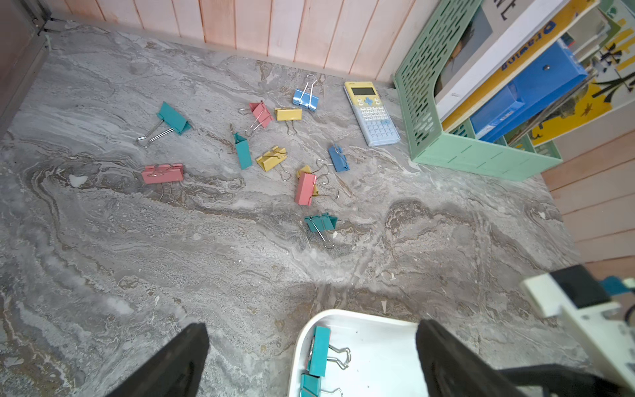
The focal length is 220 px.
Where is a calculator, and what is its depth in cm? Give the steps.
Pixel: (380, 133)
Edge pixels: (356, 81), (385, 144)
Apparent span = √((385 - 356)² + (144 - 81)²) = 69 px
Real span ≈ 16.0 cm
Depth = focal length · real span / apparent span = 220 · 16.0 / 69 = 51.0 cm
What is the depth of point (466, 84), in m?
0.406
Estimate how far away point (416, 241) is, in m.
0.414
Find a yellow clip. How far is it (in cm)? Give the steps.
Pixel: (285, 113)
Edge pixels: (276, 114), (301, 113)
Apparent span = √((301 - 276)² + (114 - 113)²) = 25 px
Real span ≈ 5.1 cm
Depth = focal length · real span / apparent span = 220 · 5.1 / 25 = 44.9 cm
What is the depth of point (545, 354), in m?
0.397
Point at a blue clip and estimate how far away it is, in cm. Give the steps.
Pixel: (338, 159)
Edge pixels: (333, 145), (343, 171)
Apparent span = √((343 - 333)² + (171 - 145)²) = 28 px
Real span ≈ 5.1 cm
Depth = focal length · real span / apparent span = 220 · 5.1 / 28 = 40.1 cm
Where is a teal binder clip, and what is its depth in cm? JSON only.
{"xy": [241, 142], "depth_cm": 33.9}
